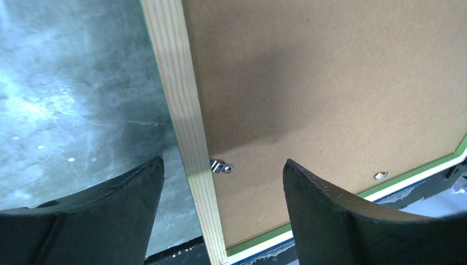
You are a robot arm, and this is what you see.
L/R offset from the fingertips to the brown backing board located at (331, 77): 71 millimetres right
forward gap from the jaw tips along the approach axis to the brown backing board located at (331, 77): 48 millimetres
lateral correction for the small metal clip located at (221, 167): 2 millimetres left
the small metal clip located at (221, 167) z-depth: 163 millimetres
